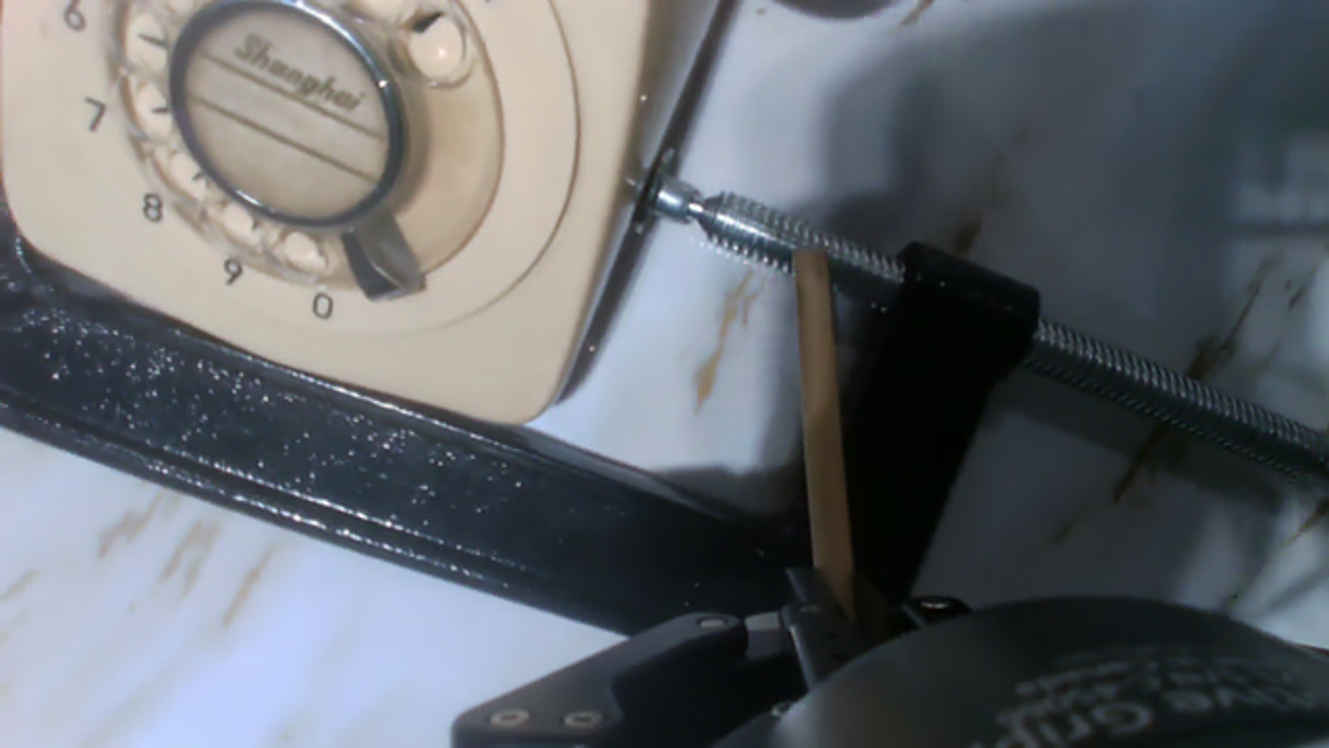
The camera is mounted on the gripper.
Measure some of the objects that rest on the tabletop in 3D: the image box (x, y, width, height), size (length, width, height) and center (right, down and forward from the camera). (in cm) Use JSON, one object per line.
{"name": "black metal clamp", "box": [845, 243, 195, 360], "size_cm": [9.7, 3.8, 2.9], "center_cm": [7.0, 1.5, 27.1]}

